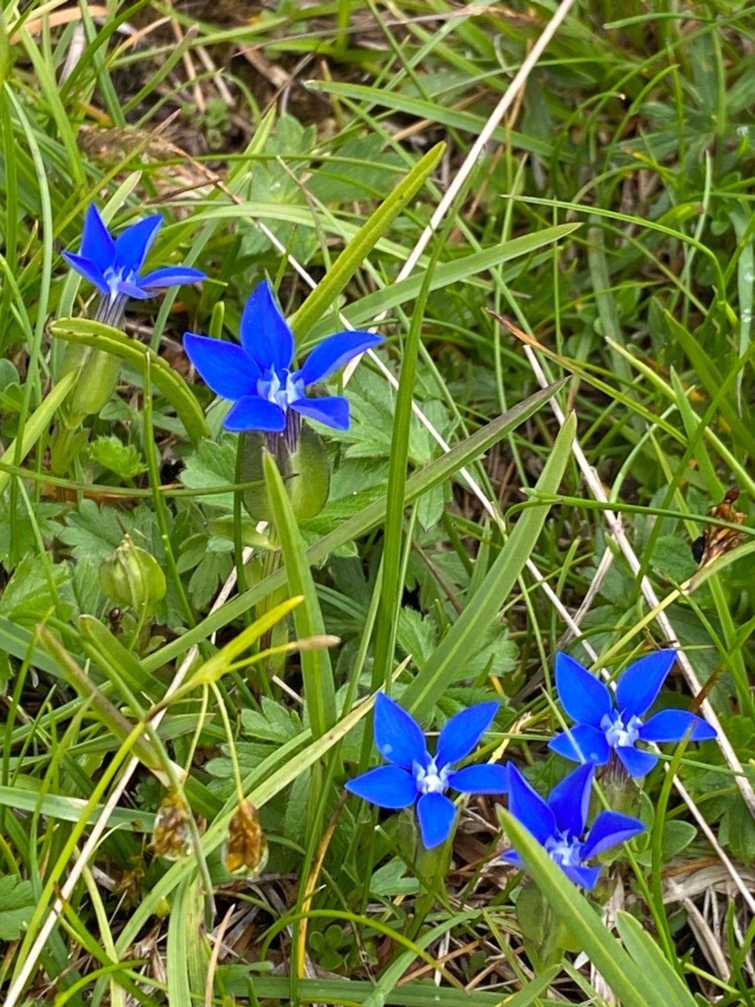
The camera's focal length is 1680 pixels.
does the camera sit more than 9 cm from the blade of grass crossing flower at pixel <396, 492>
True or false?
true
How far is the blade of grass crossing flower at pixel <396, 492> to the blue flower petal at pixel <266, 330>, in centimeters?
about 2.2 cm
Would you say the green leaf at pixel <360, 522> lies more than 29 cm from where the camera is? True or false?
false
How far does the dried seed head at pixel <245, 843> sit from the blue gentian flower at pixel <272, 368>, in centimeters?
about 5.0 cm
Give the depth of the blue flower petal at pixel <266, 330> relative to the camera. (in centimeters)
about 17.5 cm
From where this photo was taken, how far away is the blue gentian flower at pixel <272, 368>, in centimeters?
about 17.6 cm
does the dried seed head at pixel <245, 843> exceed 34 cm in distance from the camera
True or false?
false
